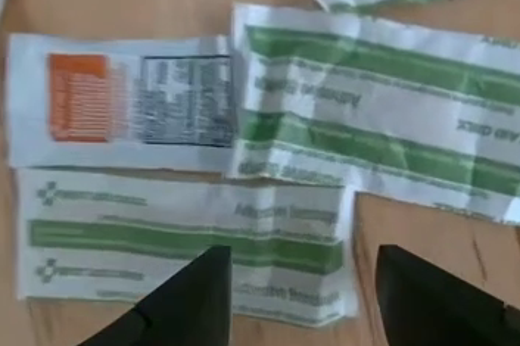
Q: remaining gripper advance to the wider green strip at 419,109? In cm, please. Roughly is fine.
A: 1 cm
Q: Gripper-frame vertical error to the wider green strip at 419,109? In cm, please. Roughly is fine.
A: Up: 3 cm
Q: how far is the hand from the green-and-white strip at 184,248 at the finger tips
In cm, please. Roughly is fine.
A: 3 cm
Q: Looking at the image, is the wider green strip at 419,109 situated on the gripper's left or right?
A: Right
